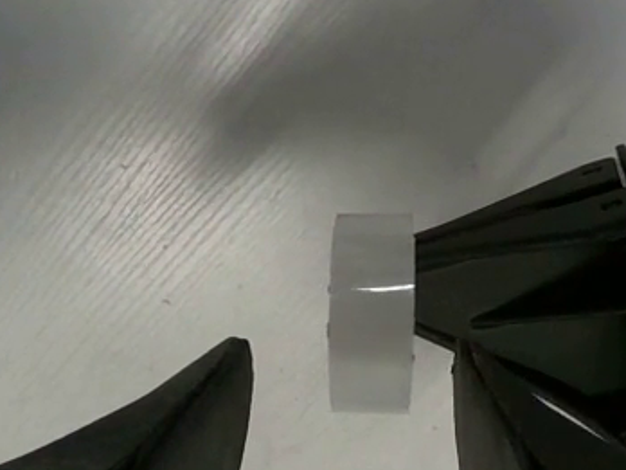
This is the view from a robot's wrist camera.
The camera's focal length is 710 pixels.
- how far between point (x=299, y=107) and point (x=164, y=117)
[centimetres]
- 5.1 centimetres
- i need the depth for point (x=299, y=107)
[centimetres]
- 27.9 centimetres
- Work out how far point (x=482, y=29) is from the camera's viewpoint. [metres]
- 0.291 metres
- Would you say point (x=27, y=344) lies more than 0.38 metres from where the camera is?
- no
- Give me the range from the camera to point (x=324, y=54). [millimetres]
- 275 millimetres
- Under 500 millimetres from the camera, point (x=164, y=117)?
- yes
